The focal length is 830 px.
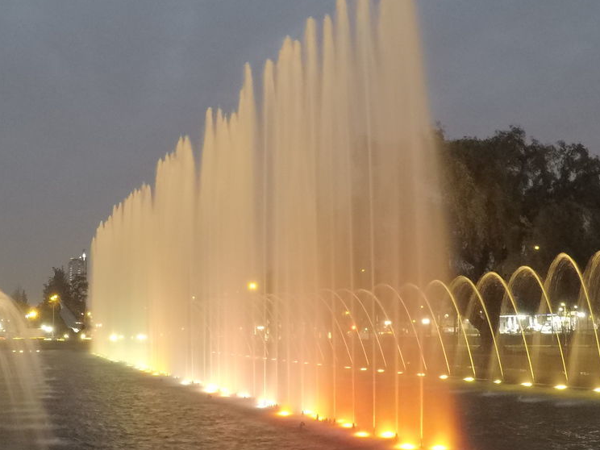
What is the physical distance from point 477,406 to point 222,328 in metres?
15.3

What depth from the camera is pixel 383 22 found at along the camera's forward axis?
21647mm

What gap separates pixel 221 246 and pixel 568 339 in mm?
33414

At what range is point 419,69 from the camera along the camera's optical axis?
21.0 metres

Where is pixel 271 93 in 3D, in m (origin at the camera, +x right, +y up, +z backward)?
(-0.95, 4.30, -27.58)

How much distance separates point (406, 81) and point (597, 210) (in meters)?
21.5

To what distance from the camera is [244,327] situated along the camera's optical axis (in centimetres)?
3386

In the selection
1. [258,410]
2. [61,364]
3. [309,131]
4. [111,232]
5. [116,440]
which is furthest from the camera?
[111,232]

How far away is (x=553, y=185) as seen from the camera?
41419mm

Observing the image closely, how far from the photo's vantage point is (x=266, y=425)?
18.1 metres

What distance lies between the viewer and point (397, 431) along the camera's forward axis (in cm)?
1660

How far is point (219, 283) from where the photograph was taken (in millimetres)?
34006

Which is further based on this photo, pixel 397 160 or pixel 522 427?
pixel 397 160

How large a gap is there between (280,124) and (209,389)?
9.83 meters

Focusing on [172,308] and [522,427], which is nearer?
[522,427]

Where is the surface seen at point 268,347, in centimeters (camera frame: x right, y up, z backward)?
(-199, -782, -5269)

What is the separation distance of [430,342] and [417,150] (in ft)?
116

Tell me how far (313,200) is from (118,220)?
3439 cm

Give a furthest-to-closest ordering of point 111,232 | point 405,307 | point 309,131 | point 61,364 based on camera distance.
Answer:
1. point 111,232
2. point 61,364
3. point 405,307
4. point 309,131

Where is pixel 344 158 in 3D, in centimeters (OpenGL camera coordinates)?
(127, 188, -2386)

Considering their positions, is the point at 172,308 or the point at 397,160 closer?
the point at 397,160

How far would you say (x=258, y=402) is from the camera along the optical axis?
23.6 metres

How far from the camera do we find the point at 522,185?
136ft
